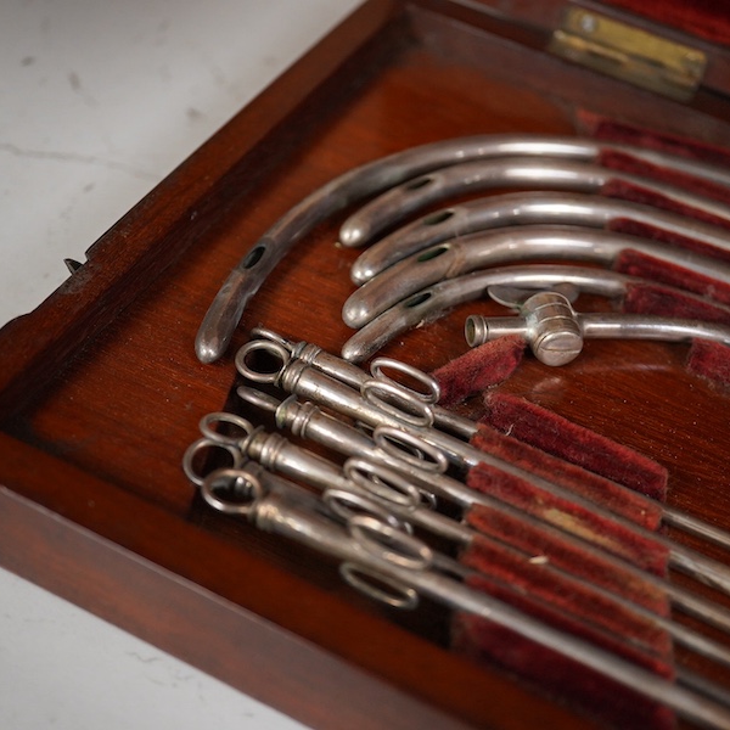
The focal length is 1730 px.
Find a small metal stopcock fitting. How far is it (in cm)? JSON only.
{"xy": [534, 327], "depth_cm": 41.2}
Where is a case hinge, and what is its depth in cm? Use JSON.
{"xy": [629, 54], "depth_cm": 48.7}
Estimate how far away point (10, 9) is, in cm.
53.0
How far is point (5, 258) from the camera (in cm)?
45.6
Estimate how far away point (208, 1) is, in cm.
55.7
